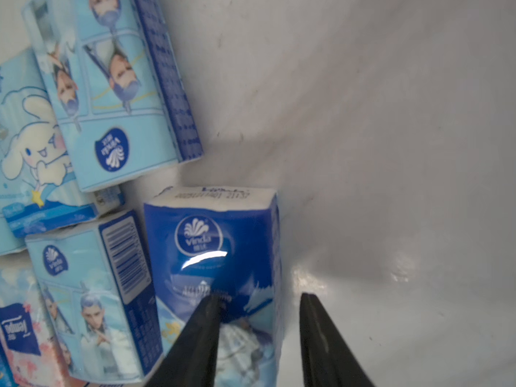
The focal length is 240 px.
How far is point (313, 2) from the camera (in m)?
0.09
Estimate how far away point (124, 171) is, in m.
0.09
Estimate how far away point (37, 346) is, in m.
0.13
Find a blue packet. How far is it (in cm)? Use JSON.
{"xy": [212, 228], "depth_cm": 8.3}
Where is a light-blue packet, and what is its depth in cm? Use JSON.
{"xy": [93, 19], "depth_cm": 8.5}
